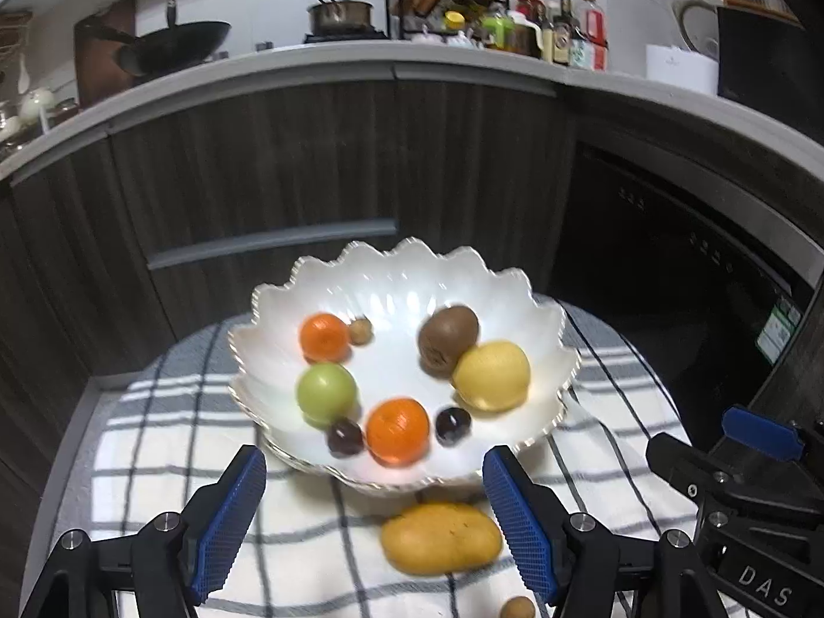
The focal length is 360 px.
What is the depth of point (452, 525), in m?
0.197
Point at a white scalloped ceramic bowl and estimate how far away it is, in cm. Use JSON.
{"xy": [531, 333], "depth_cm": 30.8}
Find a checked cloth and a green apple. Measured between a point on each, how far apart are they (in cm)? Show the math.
Checked cloth: pixel (320, 603), depth ≈ 18.9 cm
Green apple: pixel (326, 393), depth ≈ 26.0 cm
Difference across the image ≈ 13.0 cm
Depth difference = 26.0 - 18.9 = 7.1 cm
Distance = √(difference across the image² + depth difference²) = √(13.0² + 7.1²) = 14.8 cm
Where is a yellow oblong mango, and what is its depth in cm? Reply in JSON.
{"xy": [440, 539], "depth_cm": 19.1}
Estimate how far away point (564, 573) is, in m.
0.060
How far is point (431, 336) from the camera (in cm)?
29.6
